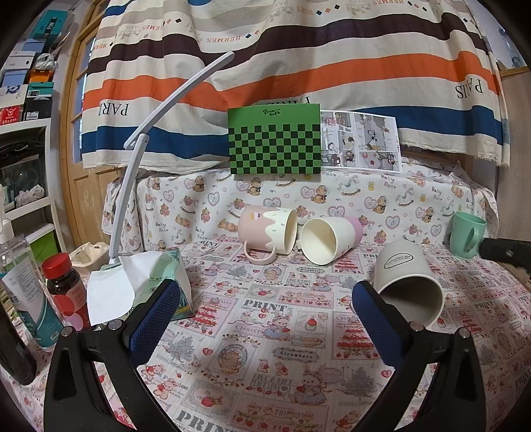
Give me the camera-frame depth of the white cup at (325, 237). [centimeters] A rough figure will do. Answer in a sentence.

The estimated depth of the white cup at (325, 237) from the camera is 35 centimeters.

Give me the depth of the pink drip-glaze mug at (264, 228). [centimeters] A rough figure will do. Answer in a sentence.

The estimated depth of the pink drip-glaze mug at (264, 228) from the camera is 34 centimeters.

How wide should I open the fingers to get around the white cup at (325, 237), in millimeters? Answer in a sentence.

For the white cup at (325, 237), the width is 71 millimeters.

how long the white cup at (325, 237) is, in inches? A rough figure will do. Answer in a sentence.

The estimate for the length of the white cup at (325, 237) is 4 inches.

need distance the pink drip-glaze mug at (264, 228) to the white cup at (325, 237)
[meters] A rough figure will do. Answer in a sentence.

As the crow flies, the pink drip-glaze mug at (264, 228) to the white cup at (325, 237) is 0.11 meters.

